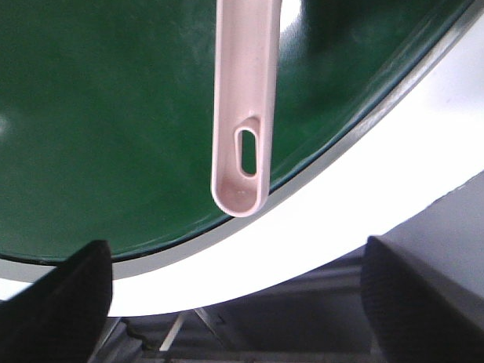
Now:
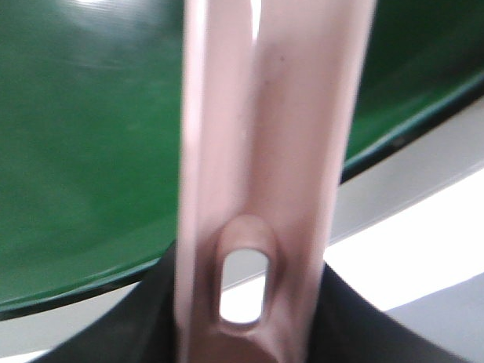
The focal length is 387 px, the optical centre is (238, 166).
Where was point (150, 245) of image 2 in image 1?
hidden
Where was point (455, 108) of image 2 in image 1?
[400, 79]
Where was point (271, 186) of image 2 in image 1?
[233, 113]
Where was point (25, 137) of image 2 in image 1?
[155, 121]
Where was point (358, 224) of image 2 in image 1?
[332, 162]
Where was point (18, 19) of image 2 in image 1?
[149, 52]
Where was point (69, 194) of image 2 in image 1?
[179, 159]
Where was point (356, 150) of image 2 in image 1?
[347, 118]
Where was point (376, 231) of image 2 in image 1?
[341, 165]
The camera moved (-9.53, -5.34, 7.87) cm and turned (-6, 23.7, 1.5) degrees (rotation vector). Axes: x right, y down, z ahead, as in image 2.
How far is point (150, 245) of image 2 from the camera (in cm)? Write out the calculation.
In image 1: hidden, so can't triangulate
Estimated depth ≈ 24.1 cm
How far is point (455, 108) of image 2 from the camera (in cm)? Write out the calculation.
In image 1: (400, 79)
Lens distortion: small
With the camera's turn undone = (400, 79) rotated by (6, -23.7, -1.5) degrees = (231, 41)
Parallax in x = 231 − 455 = -224 px
Pixels from centre = 231 − 238 = -7 px
Depth = (focal length × move right − pixels from centre × move ahead) / parallax = (387 × (-9.53) − (-7) × 7.87) / (-224) = (-3688.11 − (-55.09)) / (-224) = -3633.02 / (-224) = 16.2 cm
